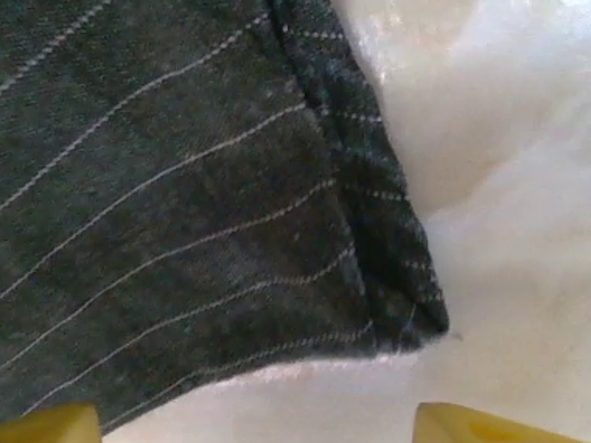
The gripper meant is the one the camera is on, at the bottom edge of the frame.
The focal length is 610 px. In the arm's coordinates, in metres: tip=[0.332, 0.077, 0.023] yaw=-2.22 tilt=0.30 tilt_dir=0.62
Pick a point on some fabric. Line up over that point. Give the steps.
Fabric: pixel (75, 160)
Spot straight below the gripper: (282, 372)
Offset right in the picture ≈ -0.026 m
Offset up in the picture ≈ 0.041 m
Picture right, in the arm's axes = (cos(yaw), sin(yaw)) = (cos(-2.22), sin(-2.22)) = (-0.605, -0.797)
Picture up, in the arm's axes = (-sin(yaw), cos(yaw)) = (0.797, -0.605)
Move = offset right × picture right + offset up × picture up = -0.026 × (-0.605, -0.797) + 0.041 × (0.797, -0.605) = (0.048, -0.004) m
Target = tip + move = (0.332, 0.077) + (0.048, -0.004) = (0.380, 0.073) m
Length of the move = √(0.048² + (-0.004)²) = 0.048 m
Lined up to begin with (within 0.02 m)? 0.048 ≥ 0.02, so no
